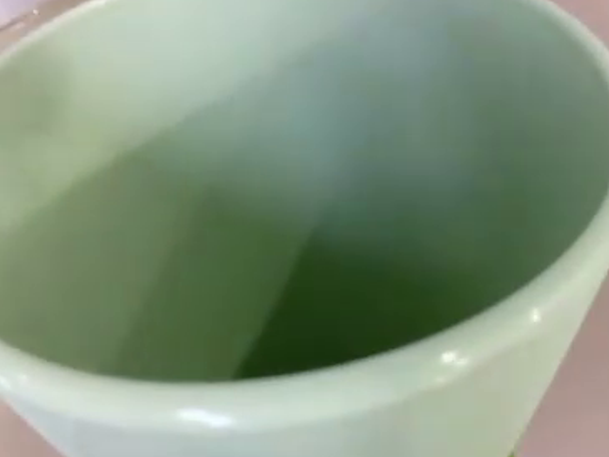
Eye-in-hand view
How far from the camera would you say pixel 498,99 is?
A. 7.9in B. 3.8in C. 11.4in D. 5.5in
B. 3.8in
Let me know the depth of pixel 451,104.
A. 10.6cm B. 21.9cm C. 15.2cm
A. 10.6cm
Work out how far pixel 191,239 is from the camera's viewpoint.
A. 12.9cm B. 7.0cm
A. 12.9cm
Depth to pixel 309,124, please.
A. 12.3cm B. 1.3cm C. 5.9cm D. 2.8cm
A. 12.3cm
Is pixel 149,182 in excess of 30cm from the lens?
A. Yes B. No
B. No
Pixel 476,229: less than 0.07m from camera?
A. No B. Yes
A. No
